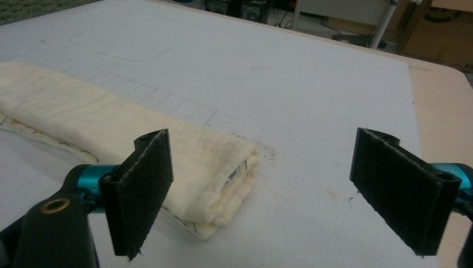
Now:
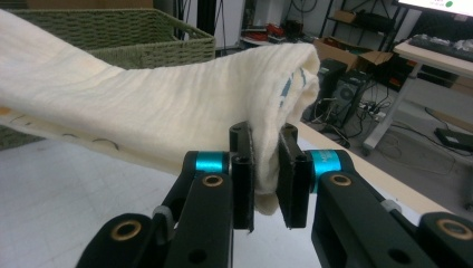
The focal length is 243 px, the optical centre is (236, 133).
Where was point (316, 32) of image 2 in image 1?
out of view
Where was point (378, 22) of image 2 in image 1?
out of view
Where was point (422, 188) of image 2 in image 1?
hidden
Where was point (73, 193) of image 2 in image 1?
out of view
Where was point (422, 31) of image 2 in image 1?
out of view
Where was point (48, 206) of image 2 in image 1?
out of view
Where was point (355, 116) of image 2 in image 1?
hidden
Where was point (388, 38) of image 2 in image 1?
out of view
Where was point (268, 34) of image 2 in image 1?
out of view
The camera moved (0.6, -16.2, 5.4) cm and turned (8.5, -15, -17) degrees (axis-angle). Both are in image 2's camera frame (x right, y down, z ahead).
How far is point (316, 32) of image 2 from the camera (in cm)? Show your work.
Match in image 1: out of view, so can't triangulate
Depth ≈ 325.4 cm
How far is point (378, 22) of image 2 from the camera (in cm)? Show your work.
Match in image 1: out of view, so can't triangulate
Depth ≈ 247.4 cm
